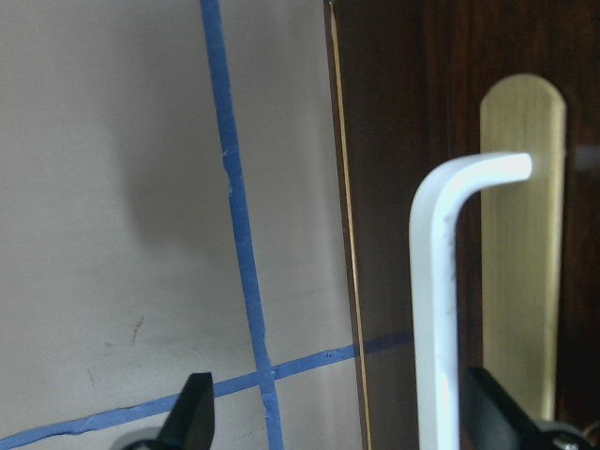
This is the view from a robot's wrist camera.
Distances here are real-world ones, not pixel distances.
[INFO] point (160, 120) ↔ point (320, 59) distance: 9.8 cm
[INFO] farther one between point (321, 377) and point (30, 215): point (321, 377)
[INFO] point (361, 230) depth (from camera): 25.4 cm
